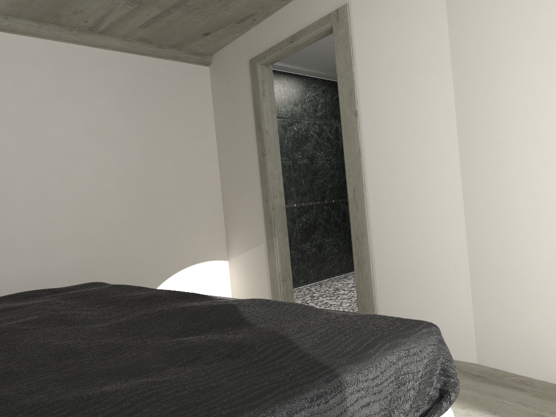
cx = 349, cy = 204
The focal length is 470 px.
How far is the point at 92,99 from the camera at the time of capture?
170 inches

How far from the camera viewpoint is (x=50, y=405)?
87 centimetres

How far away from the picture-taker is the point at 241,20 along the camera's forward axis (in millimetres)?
4290

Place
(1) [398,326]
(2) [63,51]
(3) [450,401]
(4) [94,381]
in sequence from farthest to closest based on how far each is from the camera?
(2) [63,51]
(1) [398,326]
(3) [450,401]
(4) [94,381]

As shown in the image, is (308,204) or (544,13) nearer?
(544,13)

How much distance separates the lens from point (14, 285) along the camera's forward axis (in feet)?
12.4

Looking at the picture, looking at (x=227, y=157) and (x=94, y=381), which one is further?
(x=227, y=157)

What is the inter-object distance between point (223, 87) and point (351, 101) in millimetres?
2137

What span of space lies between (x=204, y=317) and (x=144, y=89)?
3.84 metres

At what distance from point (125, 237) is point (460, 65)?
3406 mm

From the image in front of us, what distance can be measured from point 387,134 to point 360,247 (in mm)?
860

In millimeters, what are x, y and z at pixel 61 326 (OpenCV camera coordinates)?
(-957, 403, 1578)

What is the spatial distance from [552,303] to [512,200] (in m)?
0.60

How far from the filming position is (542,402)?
240 cm

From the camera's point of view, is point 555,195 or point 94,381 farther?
point 555,195

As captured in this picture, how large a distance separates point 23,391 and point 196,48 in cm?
451

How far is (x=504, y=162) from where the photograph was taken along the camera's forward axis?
2723 millimetres

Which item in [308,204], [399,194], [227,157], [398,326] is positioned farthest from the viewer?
[308,204]

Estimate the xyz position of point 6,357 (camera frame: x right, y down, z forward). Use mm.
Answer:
(-904, 401, 1252)

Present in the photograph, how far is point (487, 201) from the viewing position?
9.27 ft

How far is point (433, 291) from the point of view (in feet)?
10.3

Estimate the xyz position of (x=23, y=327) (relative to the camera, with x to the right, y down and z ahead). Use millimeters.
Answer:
(-1056, 398, 1538)

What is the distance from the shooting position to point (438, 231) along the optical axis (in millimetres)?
3090
